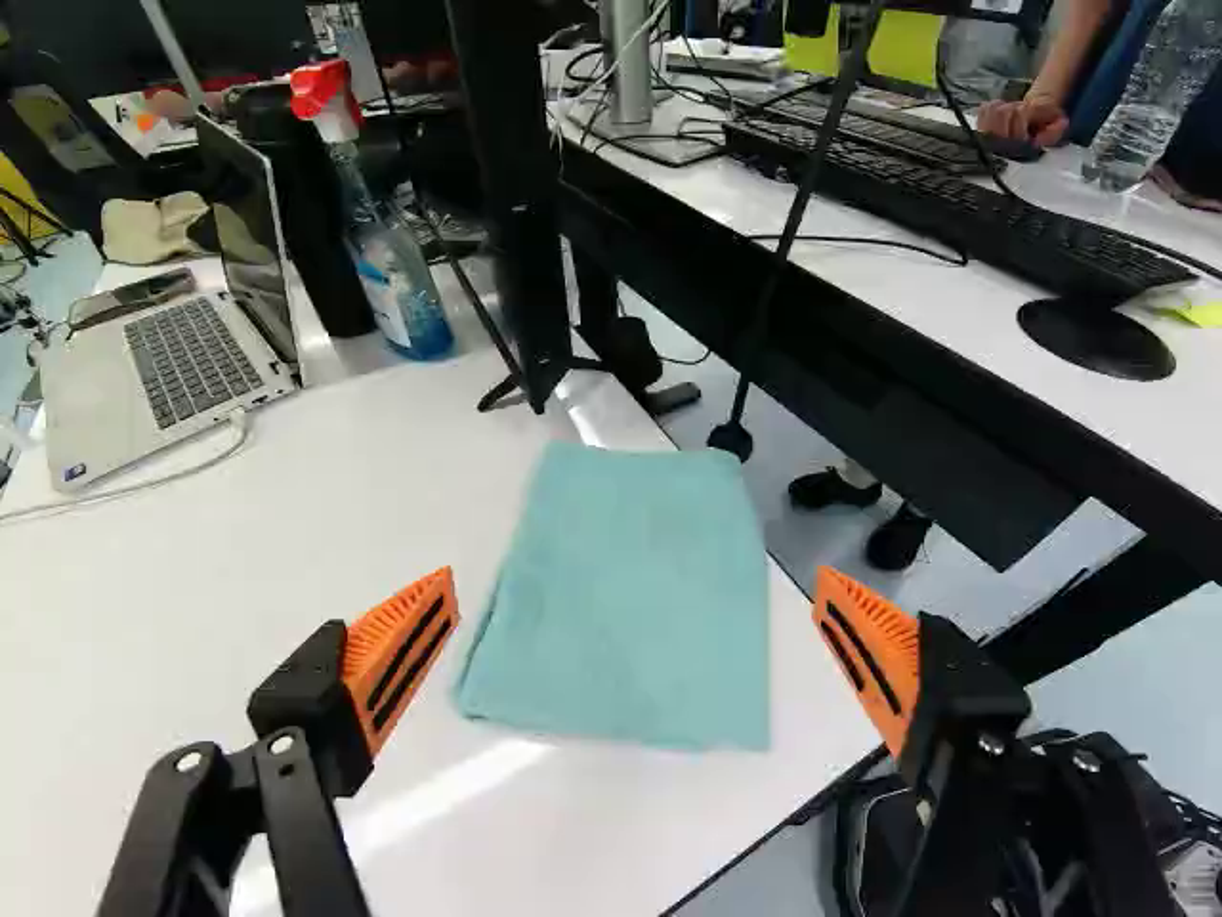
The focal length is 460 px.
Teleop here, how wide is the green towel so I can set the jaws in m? Approximately 0.194 m
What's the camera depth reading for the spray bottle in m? Approximately 0.465 m
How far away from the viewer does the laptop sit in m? Approximately 0.496 m
